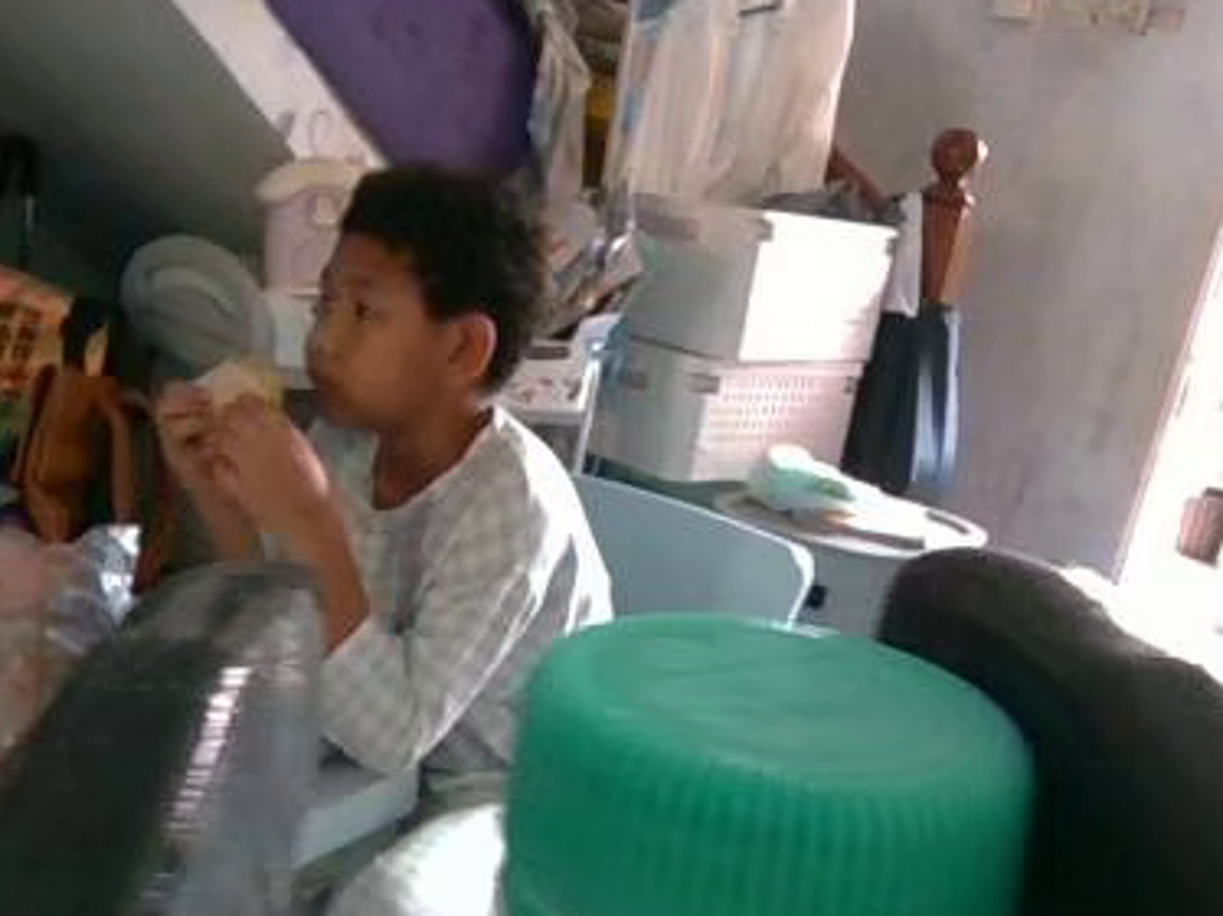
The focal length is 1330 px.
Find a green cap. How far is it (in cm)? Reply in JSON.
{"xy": [766, 819], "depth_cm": 6.9}
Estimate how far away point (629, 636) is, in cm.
8.7
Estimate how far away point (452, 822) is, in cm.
115.7
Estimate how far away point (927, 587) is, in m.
0.093
